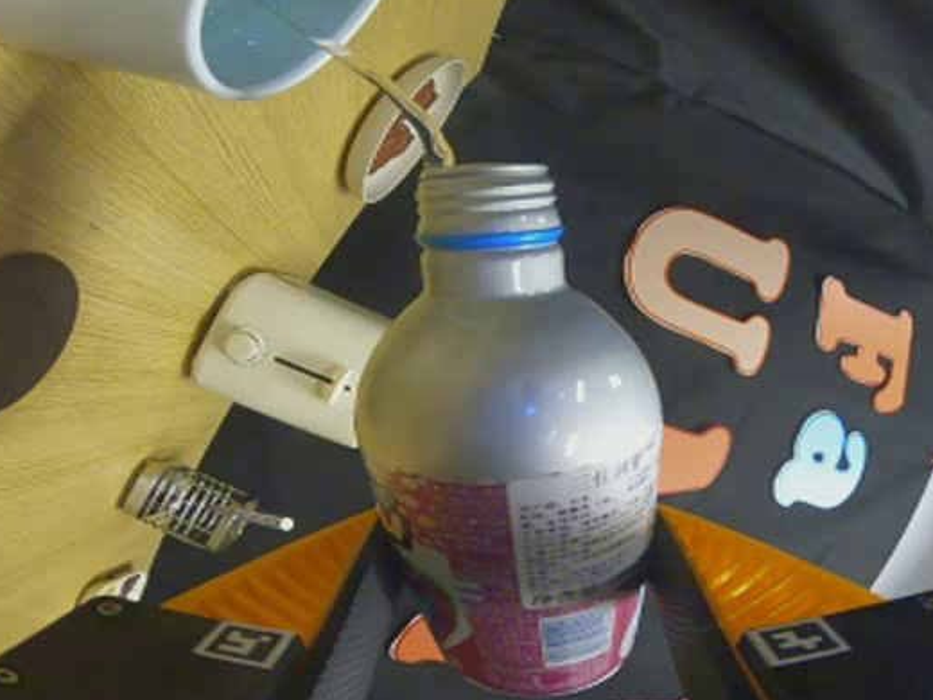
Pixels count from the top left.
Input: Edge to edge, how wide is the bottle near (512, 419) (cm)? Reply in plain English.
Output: The bottle near (512, 419) is roughly 5 centimeters across.
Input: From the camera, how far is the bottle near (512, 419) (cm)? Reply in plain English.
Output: Measured from the camera, the bottle near (512, 419) is 10 centimeters away.
